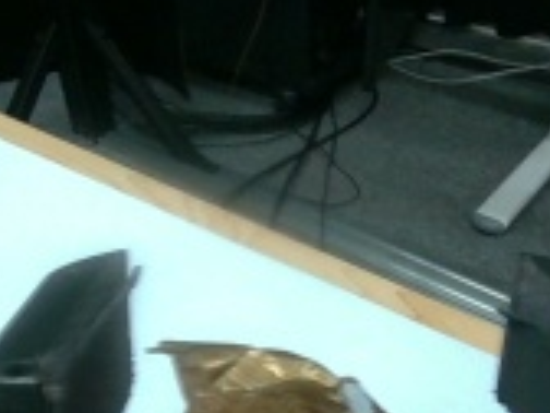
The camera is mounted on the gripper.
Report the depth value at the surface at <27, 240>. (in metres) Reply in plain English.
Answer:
The z-distance from the camera to the surface at <27, 240> is 0.46 m.
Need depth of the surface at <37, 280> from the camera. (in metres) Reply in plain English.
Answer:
The camera sees the surface at <37, 280> at a depth of 0.43 m.
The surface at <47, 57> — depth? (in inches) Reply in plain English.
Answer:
Looking through the camera, the surface at <47, 57> is about 64 in away.
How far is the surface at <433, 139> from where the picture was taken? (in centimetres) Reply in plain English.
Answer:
Relative to the camera, the surface at <433, 139> sits at a depth of 175 cm.
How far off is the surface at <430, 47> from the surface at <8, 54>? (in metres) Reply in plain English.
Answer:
Going straight from the surface at <8, 54> to the surface at <430, 47> covers 1.18 m.
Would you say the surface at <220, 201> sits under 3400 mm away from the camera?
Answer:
yes
